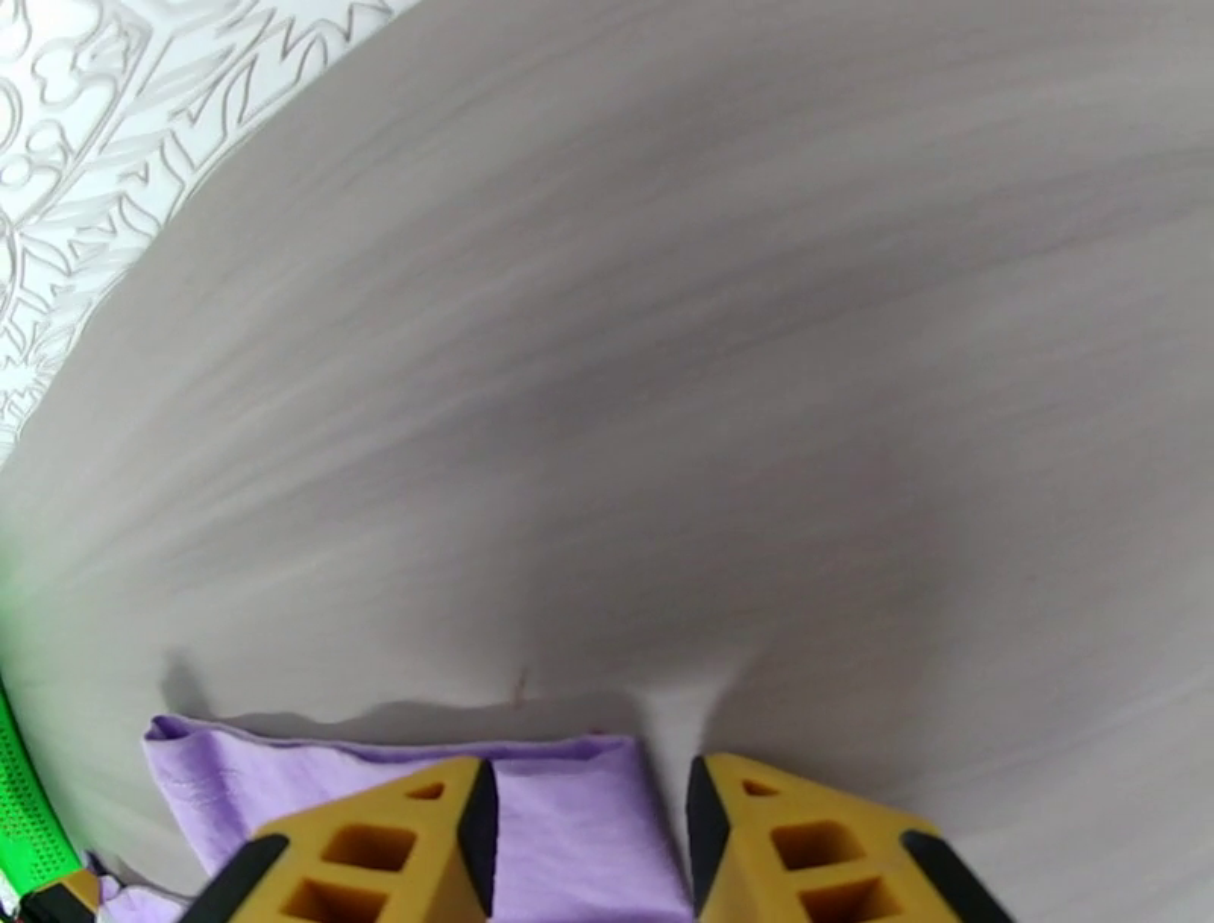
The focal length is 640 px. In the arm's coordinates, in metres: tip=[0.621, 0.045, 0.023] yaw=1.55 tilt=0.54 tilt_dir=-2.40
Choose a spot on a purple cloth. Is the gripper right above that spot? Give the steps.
Purple cloth: at (583, 847)
Where the gripper would land: (633, 765)
Offset right in the picture ≈ -0.010 m
Offset up in the picture ≈ -0.023 m
Picture right, in the arm's axes = (cos(yaw), sin(yaw)) = (cos(1.55), sin(1.55)) = (0.021, 1.000)
Picture up, in the arm's axes = (-sin(yaw), cos(yaw)) = (-1.000, 0.021)
Move = offset right × picture right + offset up × picture up = -0.010 × (0.021, 1.000) + (-0.023) × (-1.000, 0.021) = (0.023, -0.010) m
New position = tip + move = (0.621, 0.045) + (0.023, -0.010) = (0.644, 0.035) m
Length of the move = √(0.023² + (-0.010)²) = 0.025 m
Lined up (within 0.02 m)? 0.025 ≥ 0.02, so no
